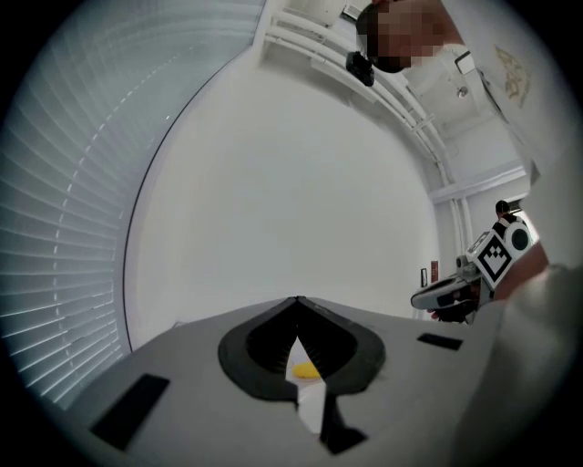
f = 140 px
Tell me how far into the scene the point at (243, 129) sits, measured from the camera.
0.616 m or so.

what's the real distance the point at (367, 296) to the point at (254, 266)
roughly 0.704 m

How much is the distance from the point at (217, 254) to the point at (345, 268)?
Somewhere around 0.637 m.

